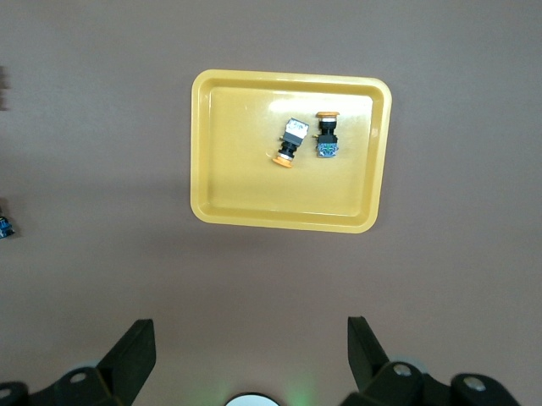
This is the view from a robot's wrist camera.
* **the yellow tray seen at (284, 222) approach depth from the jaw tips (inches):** 16.7
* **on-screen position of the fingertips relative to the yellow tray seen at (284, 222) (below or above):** below
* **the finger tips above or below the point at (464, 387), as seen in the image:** above
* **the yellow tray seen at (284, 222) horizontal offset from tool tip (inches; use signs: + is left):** -1.4
